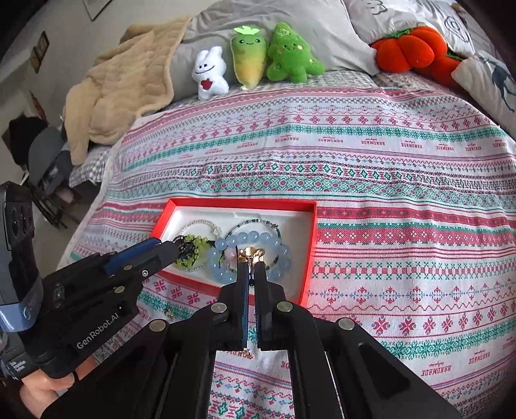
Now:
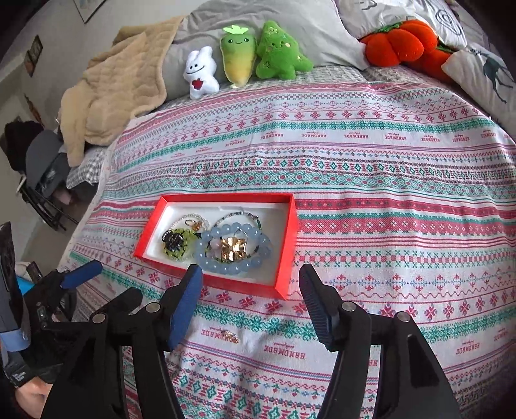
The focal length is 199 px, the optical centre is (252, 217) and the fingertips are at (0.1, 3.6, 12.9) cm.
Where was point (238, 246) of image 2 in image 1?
[257, 256]
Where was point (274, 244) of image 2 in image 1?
[295, 255]
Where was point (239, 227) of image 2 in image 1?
[257, 236]
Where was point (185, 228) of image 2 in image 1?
[196, 235]
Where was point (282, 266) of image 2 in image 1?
[307, 278]
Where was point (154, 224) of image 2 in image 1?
[162, 228]
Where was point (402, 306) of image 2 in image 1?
[421, 318]
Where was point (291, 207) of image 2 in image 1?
[315, 216]
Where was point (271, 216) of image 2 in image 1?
[290, 224]
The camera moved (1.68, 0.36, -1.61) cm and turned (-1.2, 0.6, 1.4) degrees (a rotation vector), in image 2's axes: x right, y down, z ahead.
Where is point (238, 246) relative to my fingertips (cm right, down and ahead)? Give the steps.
Match in image 1: (257, 256)
Lens distortion: small
Corrected for the turn = (257, 256) rotated by (1.2, -0.6, -1.4) degrees = (256, 252)
Shift in x = 256 - 238 = 18 px
Pixels from centre = 256 - 252 = 4 px
Depth = (focal length × move right - pixels from centre × move ahead) / shift = (199 × 1.68 - 4 × (-1.61)) / 18 = (334.32 - (-6.44)) / 18 = 340.76 / 18 = 18.9 cm
Right of the camera = (x - centre x) × depth / focal length = (238 - 252) × 18.9 / 199 = -1.3 cm
Down from the camera = (y - centre y) × depth / focal length = (246 - 217) × 18.9 / 199 = 2.8 cm
Offset = (right, down, depth) - fingertips = (-1.3, 2.8, 18.9) - (0.1, 3.6, 12.9) = (-1.4, -0.8, 6.0) cm
Between the fingers? no
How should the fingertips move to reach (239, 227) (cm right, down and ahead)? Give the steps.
Match in image 1: (257, 236)
Lens distortion: small
Corrected for the turn = (257, 236) rotated by (1.2, -0.6, -1.4) degrees = (255, 232)
Shift in x = 255 - 239 = 16 px
Pixels from centre = 255 - 252 = 3 px
Depth = (focal length × move right - pixels from centre × move ahead) / shift = (199 × 1.68 - 3 × (-1.61)) / 16 = (334.32 - (-4.83)) / 16 = 339.15 / 16 = 21.2 cm
Right of the camera = (x - centre x) × depth / focal length = (239 - 252) × 21.2 / 199 = -1.4 cm
Down from the camera = (y - centre y) × depth / focal length = (227 - 217) × 21.2 / 199 = 1.1 cm
Offset = (right, down, depth) - fingertips = (-1.4, 1.1, 21.2) - (0.1, 3.6, 12.9) = (-1.5, -2.5, 8.3) cm
Between the fingers? no
